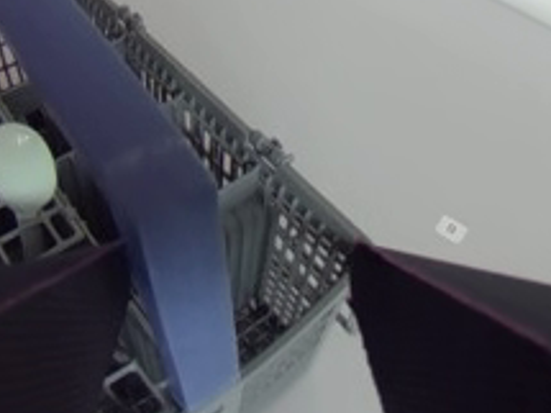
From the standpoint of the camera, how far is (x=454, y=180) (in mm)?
372

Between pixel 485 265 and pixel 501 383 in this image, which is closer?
pixel 501 383

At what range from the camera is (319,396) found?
0.931ft

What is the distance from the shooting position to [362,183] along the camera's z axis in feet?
1.197

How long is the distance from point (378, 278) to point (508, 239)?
27.4 centimetres

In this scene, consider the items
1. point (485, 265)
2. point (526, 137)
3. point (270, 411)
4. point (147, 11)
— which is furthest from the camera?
point (147, 11)

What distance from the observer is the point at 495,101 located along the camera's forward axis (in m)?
0.421

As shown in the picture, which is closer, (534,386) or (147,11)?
(534,386)

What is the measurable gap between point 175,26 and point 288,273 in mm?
257

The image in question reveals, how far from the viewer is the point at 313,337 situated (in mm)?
256

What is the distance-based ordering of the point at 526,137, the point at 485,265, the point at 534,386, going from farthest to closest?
the point at 526,137
the point at 485,265
the point at 534,386

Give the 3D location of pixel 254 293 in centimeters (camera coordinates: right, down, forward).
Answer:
(-1.0, 4.4, 29.2)

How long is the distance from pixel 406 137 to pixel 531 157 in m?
0.095

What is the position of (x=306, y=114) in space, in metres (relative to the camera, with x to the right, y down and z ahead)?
(0.021, -0.063, 0.397)

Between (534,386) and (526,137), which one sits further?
(526,137)

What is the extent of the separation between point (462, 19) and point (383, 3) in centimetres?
7.4

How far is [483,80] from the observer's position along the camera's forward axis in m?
0.435

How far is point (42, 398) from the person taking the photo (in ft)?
0.262

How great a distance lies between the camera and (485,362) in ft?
0.230

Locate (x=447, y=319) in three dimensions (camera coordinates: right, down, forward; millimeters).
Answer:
(24, 17, 80)

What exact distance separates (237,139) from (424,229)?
149 mm

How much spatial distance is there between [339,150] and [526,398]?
324 millimetres

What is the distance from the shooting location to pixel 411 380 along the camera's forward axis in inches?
3.68
